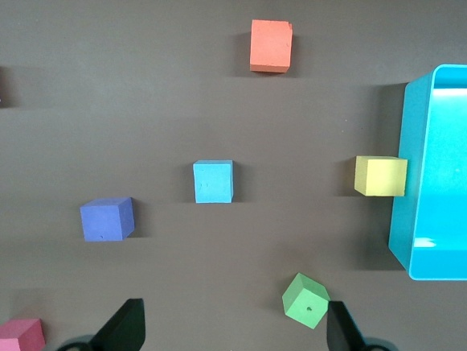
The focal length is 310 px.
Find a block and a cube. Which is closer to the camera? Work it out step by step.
Block: pixel (272, 36), depth ~ 44.7 cm
Cube: pixel (108, 217), depth ~ 50.1 cm
Comparison: 44.7 < 50.1
Closer to the camera: block
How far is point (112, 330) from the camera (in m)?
0.120
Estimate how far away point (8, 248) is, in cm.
56.8
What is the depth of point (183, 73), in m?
0.512
